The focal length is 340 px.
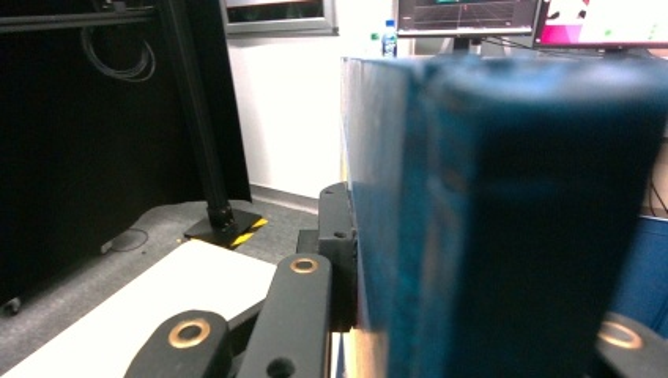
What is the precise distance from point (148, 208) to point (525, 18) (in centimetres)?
196.9

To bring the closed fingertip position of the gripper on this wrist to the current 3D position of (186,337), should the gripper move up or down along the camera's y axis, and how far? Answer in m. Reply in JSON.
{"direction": "down", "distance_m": 0.019}

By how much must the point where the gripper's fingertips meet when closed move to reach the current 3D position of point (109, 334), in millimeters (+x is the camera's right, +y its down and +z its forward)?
(-359, 219, 420)

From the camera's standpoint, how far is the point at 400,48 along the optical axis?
5.396 feet

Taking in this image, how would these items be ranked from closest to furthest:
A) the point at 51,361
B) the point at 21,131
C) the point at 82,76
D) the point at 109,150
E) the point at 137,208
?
1. the point at 51,361
2. the point at 21,131
3. the point at 82,76
4. the point at 109,150
5. the point at 137,208

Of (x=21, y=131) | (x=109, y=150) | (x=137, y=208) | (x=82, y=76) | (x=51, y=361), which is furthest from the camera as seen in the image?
(x=137, y=208)

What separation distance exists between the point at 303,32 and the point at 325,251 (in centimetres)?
155.2

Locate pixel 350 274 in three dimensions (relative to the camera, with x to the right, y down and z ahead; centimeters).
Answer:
(0.5, 2.4, 9.5)

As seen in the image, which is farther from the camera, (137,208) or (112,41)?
(137,208)

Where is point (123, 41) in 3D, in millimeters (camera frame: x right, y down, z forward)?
(-848, -603, 1378)

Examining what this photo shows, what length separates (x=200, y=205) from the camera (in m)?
2.038

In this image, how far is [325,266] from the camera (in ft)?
0.265

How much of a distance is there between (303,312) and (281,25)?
162.7 cm

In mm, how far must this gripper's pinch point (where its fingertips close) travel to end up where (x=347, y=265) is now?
22

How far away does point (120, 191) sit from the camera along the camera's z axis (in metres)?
1.589

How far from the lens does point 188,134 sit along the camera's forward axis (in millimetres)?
1592

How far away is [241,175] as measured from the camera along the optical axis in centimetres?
170.3

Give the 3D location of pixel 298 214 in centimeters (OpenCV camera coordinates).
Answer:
(-18.6, 13.9, 189.5)

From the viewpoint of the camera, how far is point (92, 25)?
1.200 m

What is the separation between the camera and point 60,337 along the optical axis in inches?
20.94

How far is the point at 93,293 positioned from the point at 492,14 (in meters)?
2.094

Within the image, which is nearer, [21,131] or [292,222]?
[21,131]

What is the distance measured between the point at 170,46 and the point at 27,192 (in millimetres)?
762

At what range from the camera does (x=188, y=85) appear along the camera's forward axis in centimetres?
143.7

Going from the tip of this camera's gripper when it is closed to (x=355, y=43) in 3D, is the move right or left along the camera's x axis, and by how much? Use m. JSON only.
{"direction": "right", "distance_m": 0.087}

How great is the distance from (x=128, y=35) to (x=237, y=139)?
23.41 inches
